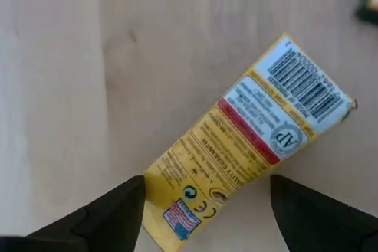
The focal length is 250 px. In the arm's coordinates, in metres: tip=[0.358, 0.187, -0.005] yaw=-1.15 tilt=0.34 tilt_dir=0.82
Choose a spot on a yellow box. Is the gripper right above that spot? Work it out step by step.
Yellow box: pixel (247, 138)
Spot straight below the gripper: (206, 183)
Gap right in the image ≈ 0.015 m
Gap up in the image ≈ 0.021 m
Image right, in the arm's axes = (cos(yaw), sin(yaw)) = (cos(-1.15), sin(-1.15)) = (0.408, -0.913)
Image up, in the arm's axes = (-sin(yaw), cos(yaw)) = (0.913, 0.408)
Move = gap right × image right + gap up × image up = 0.015 × (0.408, -0.913) + 0.021 × (0.913, 0.408) = (0.025, -0.005) m
Goal = tip + move = (0.358, 0.187) + (0.025, -0.005) = (0.383, 0.182) m
Distance to move = √(0.025² + (-0.005)²) = 0.025 m
Lined up (within 0.02 m)? 0.025 ≥ 0.02, so no
